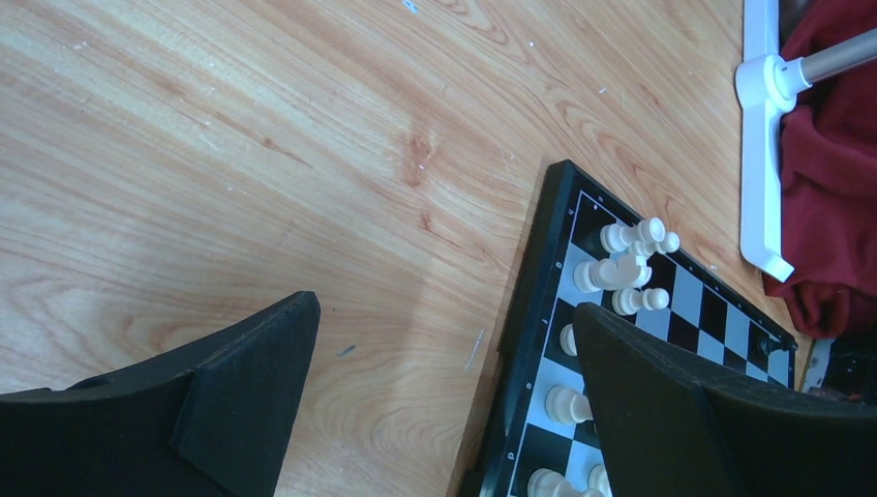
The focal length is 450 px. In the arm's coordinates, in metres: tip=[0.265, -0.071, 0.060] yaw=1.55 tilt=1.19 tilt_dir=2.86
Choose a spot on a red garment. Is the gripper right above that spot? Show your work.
Red garment: pixel (842, 254)
Going straight down, the gripper lands at: (379, 319)
Offset right in the picture: about 0.379 m
Offset up in the picture: about 0.073 m
Picture right, in the arm's axes = (cos(yaw), sin(yaw)) = (cos(1.55), sin(1.55)) = (0.021, 1.000)
Picture up, in the arm's axes = (-sin(yaw), cos(yaw)) = (-1.000, 0.021)
Move = offset right * picture right + offset up * picture up = 0.379 * (0.021, 1.000) + 0.073 * (-1.000, 0.021) = (-0.065, 0.381) m
New position = tip + move = (0.265, -0.071) + (-0.065, 0.381) = (0.200, 0.310) m
Distance to move = sqrt((-0.065)^2 + 0.381^2) = 0.387 m
Lined up (within 0.02 m)? 0.387 >= 0.02, so no
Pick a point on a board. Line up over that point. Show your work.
Board: pixel (711, 323)
Going straight down, the gripper lands at: (379, 319)
Offset right in the picture: about 0.234 m
Offset up in the picture: about 0.011 m
Picture right, in the arm's axes = (cos(yaw), sin(yaw)) = (cos(1.55), sin(1.55)) = (0.021, 1.000)
Picture up, in the arm's axes = (-sin(yaw), cos(yaw)) = (-1.000, 0.021)
Move = offset right * picture right + offset up * picture up = 0.234 * (0.021, 1.000) + 0.011 * (-1.000, 0.021) = (-0.006, 0.234) m
New position = tip + move = (0.265, -0.071) + (-0.006, 0.234) = (0.259, 0.163) m
Distance to move = sqrt((-0.006)^2 + 0.234^2) = 0.234 m
Lined up already (within 0.02 m)? 0.234 >= 0.02, so no
